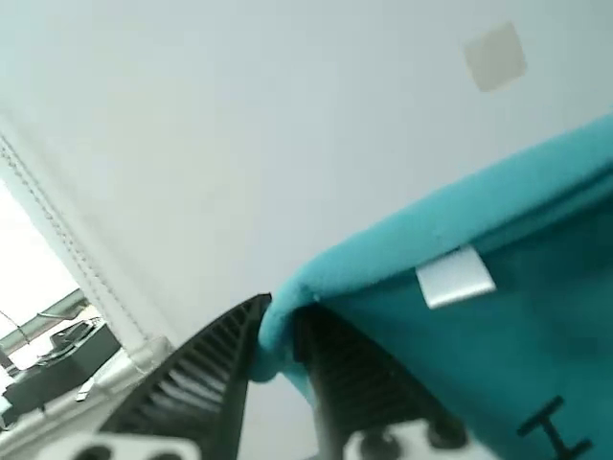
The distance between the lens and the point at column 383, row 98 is 47.5 cm.
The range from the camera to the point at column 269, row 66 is 46.5 cm.
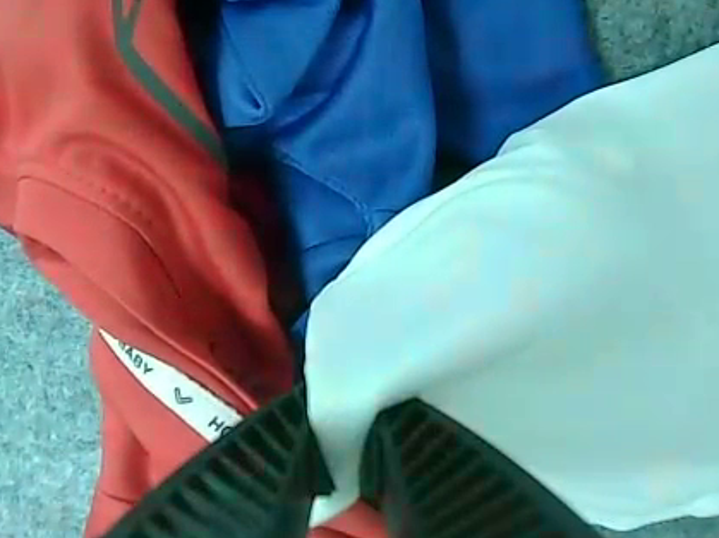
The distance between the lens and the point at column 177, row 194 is 18.7 cm.
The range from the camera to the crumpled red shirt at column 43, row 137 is 19.2 cm.
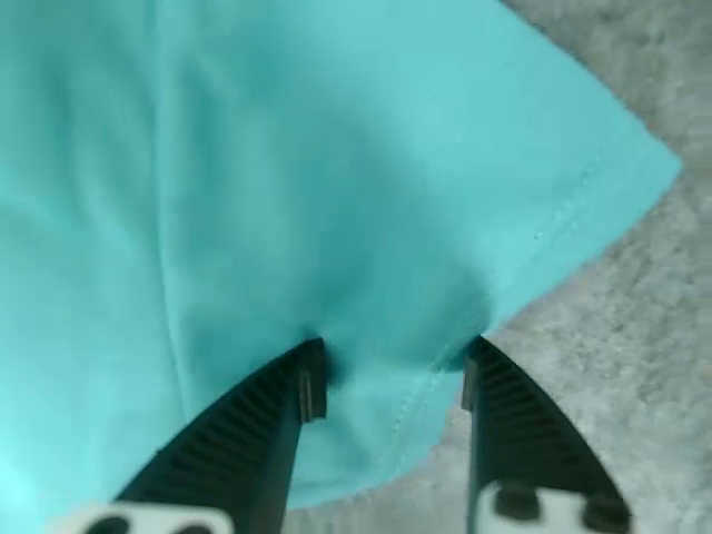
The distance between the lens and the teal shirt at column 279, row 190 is 10.8 cm.
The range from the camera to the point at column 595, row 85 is 9.6 cm.
